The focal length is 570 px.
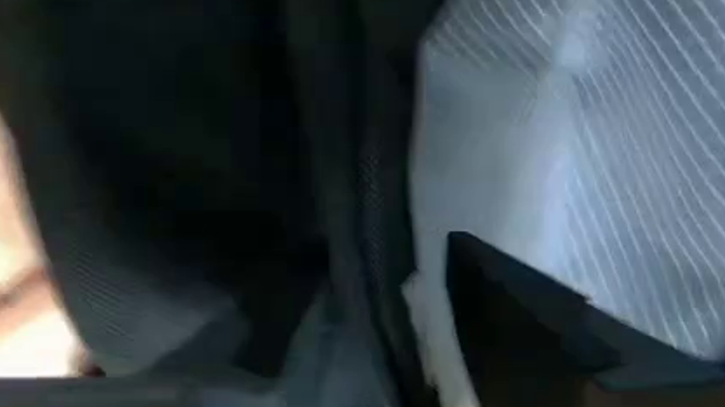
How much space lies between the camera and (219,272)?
112 millimetres

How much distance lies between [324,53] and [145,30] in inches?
1.25

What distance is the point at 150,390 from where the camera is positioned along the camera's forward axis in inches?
1.37

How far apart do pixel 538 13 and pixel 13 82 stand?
94 millimetres

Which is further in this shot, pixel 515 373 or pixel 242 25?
pixel 242 25

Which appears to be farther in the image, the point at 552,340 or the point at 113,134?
the point at 113,134

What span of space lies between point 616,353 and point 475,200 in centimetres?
5.3

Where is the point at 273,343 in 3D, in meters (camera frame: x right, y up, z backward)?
(-0.010, -0.016, -0.064)

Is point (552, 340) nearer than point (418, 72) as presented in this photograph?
Yes

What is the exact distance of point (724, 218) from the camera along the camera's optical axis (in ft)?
0.370

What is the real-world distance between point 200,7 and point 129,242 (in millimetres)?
47

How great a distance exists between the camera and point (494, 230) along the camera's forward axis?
114 millimetres

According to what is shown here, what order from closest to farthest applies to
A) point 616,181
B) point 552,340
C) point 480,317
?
point 552,340 → point 480,317 → point 616,181

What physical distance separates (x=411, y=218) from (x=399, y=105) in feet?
0.075

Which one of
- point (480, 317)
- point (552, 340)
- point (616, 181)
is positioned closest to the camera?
point (552, 340)

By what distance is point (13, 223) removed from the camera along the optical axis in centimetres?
10.5

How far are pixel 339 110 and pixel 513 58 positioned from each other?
3.4 cm

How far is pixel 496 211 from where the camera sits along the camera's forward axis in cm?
11.3

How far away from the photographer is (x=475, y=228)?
0.114 m

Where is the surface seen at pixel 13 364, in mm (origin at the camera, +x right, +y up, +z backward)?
(-72, -33, -114)

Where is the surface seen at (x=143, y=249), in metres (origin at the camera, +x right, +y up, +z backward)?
(-0.043, -0.009, -0.109)

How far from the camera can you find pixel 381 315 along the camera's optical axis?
116 mm

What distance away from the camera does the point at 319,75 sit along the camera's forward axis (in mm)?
102
